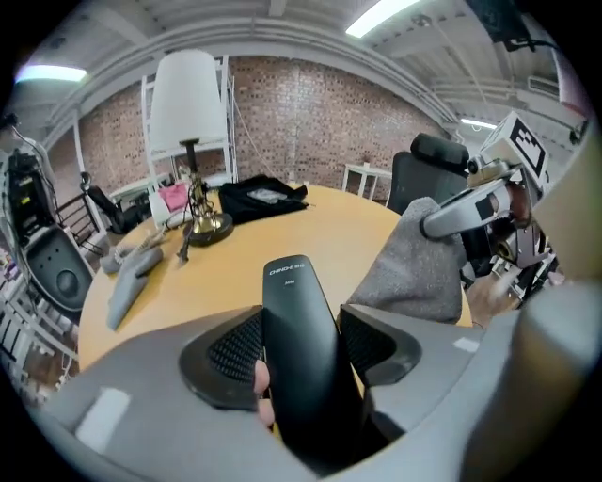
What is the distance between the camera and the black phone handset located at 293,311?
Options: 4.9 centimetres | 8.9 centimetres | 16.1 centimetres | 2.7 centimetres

8.9 centimetres

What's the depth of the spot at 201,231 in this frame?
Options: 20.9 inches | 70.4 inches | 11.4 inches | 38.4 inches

11.4 inches

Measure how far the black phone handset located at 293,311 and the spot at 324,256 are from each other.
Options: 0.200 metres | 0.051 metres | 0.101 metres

0.200 metres

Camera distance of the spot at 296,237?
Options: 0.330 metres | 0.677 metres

0.330 metres

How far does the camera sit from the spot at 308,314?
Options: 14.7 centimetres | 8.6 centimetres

8.6 centimetres

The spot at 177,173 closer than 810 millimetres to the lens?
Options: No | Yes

No

